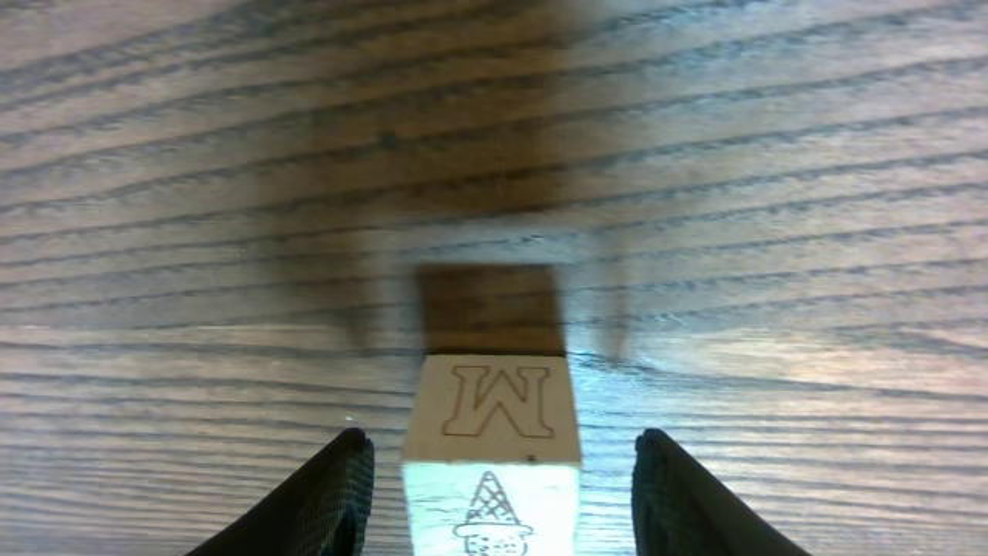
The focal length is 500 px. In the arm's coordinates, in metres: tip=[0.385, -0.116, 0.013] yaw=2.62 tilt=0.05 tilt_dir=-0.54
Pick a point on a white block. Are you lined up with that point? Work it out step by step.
White block: pixel (491, 442)
Going straight down, the gripper lands at: (490, 456)
Offset right in the picture ≈ 0.000 m
Offset up in the picture ≈ 0.010 m
Picture right, in the arm's axes = (cos(yaw), sin(yaw)) = (cos(2.62), sin(2.62)) = (-0.867, 0.498)
Picture up, in the arm's axes = (-sin(yaw), cos(yaw)) = (-0.498, -0.867)
Move = offset right × picture right + offset up × picture up = 0.000 × (-0.867, 0.498) + 0.010 × (-0.498, -0.867) = (-0.005, -0.009) m
Goal = tip + move = (0.385, -0.116) + (-0.005, -0.009) = (0.380, -0.125) m
Distance to move = √((-0.005)² + (-0.009)²) = 0.010 m
Lined up (within 0.02 m)? 0.010 < 0.02, so yes
